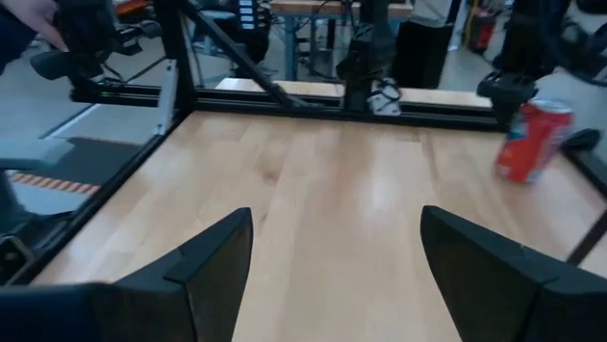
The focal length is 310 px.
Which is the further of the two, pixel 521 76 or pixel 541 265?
pixel 521 76

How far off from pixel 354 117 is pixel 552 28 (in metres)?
0.332

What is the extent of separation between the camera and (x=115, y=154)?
1.884 feet

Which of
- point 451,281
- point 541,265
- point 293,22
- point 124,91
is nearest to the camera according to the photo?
point 541,265

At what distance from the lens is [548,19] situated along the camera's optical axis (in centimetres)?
35.5

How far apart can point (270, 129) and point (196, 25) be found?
0.766ft

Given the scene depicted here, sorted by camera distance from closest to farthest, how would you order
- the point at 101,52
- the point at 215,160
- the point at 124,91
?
the point at 101,52 → the point at 215,160 → the point at 124,91

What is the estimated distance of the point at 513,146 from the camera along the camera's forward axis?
1.505ft

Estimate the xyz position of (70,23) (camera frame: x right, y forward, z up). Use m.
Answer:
(-0.294, 0.392, 0.186)

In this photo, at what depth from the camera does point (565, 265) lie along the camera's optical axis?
0.217 feet

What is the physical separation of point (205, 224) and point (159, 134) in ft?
0.882

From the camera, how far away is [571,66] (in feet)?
1.216

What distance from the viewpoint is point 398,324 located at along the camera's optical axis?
307mm

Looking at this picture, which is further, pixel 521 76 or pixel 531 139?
pixel 531 139

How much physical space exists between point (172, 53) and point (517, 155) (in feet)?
2.050

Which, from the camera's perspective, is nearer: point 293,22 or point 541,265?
point 541,265

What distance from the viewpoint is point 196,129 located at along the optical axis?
613 mm

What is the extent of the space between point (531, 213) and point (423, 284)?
8.26 inches

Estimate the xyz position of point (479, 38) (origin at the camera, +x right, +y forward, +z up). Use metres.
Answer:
(1.972, 3.471, 1.487)

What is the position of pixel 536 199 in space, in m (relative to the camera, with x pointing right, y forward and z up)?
(0.336, 0.447, -0.042)

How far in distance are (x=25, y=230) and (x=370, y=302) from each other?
392 mm

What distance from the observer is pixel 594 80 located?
0.365 metres

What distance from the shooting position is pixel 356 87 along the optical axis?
1.968 feet
